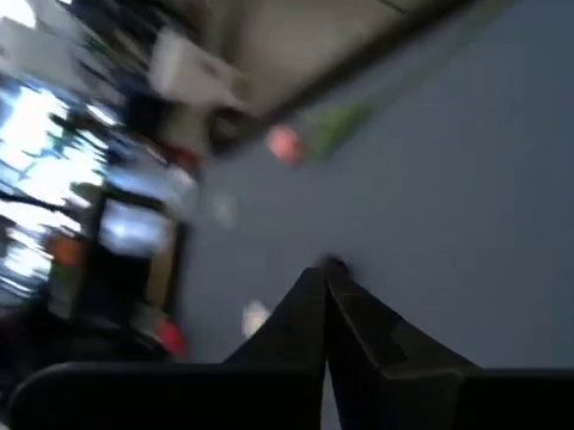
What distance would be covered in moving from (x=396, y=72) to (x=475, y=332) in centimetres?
24.1

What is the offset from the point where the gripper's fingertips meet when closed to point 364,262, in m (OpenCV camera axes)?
(0.056, 0.022, 0.228)

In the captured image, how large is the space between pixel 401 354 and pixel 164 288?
28.27 inches

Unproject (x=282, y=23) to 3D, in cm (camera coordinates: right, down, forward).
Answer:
(-2.9, -136.0, 275.2)

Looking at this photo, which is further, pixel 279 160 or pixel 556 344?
pixel 279 160

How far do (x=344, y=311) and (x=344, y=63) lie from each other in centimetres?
38.7

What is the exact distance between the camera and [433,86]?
0.320m

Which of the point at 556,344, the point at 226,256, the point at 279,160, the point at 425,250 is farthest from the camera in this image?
the point at 226,256

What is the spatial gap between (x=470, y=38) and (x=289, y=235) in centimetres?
25.7

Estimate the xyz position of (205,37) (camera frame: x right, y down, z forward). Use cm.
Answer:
(-89.1, -193.2, 422.6)

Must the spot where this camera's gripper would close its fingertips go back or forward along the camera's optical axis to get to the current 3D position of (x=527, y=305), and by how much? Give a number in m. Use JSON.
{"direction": "forward", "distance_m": 0.110}

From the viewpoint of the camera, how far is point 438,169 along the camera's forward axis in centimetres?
29.5

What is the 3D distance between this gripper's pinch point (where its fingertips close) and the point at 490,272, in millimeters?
177

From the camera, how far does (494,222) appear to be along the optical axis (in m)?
0.247

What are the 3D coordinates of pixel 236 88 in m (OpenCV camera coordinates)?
(-0.400, -0.993, 3.067)

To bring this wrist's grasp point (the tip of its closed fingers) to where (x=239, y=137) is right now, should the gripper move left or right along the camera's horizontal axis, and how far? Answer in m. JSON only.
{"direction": "left", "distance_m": 0.086}

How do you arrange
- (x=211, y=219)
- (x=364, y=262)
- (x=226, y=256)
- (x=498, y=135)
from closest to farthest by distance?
(x=498, y=135) → (x=364, y=262) → (x=226, y=256) → (x=211, y=219)

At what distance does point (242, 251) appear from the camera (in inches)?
21.27

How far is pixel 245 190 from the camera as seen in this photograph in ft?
1.899

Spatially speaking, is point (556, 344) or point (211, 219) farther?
point (211, 219)

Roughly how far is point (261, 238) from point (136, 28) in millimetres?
4673

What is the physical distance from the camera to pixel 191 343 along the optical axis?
1.997 feet

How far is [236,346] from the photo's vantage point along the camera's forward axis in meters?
0.486

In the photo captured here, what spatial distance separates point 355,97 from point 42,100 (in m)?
4.542

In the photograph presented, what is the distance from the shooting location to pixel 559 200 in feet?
0.717

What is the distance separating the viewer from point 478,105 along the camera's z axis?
0.279m

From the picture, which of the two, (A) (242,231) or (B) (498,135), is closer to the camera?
(B) (498,135)
